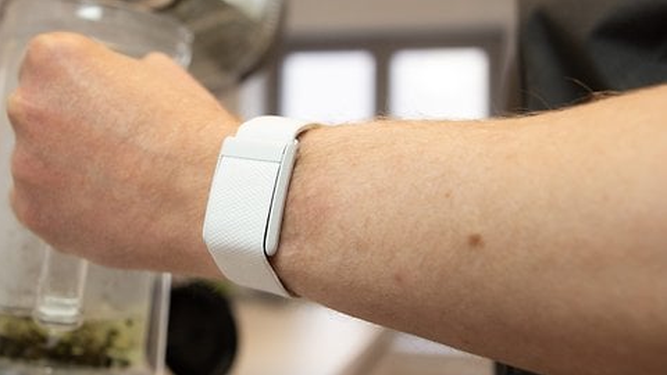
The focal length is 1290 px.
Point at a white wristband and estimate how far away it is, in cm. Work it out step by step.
Position in the image: (252, 200)
Edges: (238, 284), (266, 117)
Apparent size = √((266 − 238)² + (284 − 117)²) = 169 px
True size ≈ 6.6 cm
Distance = focal length × true size ÷ apparent size = 1290 × 6.6 ÷ 169 = 50.4 cm
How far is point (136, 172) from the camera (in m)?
0.54
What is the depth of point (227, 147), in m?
0.52
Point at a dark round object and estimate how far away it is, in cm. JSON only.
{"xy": [200, 334], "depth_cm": 75.7}
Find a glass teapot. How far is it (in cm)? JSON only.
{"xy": [35, 279], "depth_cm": 60.4}
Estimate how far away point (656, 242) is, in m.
0.43
